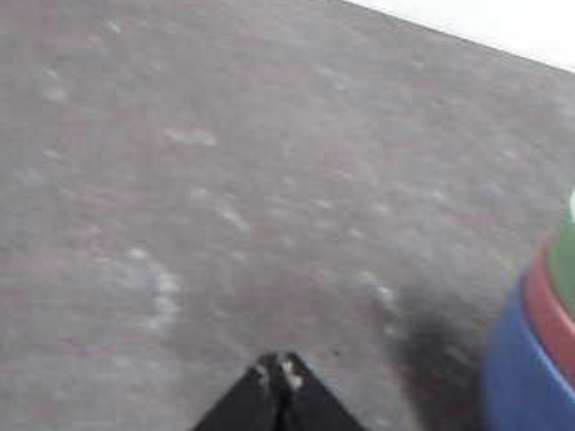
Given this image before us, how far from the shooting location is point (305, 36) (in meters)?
0.72

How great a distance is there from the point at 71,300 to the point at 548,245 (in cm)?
18.3

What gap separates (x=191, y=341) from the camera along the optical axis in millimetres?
332

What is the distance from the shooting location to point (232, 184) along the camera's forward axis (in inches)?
17.80

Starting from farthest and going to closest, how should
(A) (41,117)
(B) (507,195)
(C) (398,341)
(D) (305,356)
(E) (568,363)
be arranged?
(B) (507,195)
(A) (41,117)
(C) (398,341)
(D) (305,356)
(E) (568,363)

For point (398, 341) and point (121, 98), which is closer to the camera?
point (398, 341)

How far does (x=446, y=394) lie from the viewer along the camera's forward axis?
0.37 metres

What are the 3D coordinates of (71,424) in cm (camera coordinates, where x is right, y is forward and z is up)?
(-7.0, 27.3, -6.8)

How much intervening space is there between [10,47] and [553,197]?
407 millimetres

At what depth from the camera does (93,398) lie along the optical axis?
28.6 cm

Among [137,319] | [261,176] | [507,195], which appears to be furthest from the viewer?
[507,195]

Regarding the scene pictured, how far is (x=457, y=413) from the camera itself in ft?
1.20

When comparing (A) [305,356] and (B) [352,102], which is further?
(B) [352,102]

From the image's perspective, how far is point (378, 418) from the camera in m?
0.34

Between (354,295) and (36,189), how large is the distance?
0.16m

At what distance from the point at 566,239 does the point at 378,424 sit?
0.343ft

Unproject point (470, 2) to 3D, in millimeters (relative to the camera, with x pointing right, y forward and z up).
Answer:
(202, 931, 235)

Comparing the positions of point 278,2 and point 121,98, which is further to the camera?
point 278,2

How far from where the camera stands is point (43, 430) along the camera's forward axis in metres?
0.27

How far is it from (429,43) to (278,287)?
54.7 centimetres

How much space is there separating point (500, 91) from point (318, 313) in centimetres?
51.2

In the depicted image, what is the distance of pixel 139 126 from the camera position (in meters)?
0.46

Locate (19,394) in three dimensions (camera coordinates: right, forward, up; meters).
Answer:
(-0.088, 0.274, -0.059)
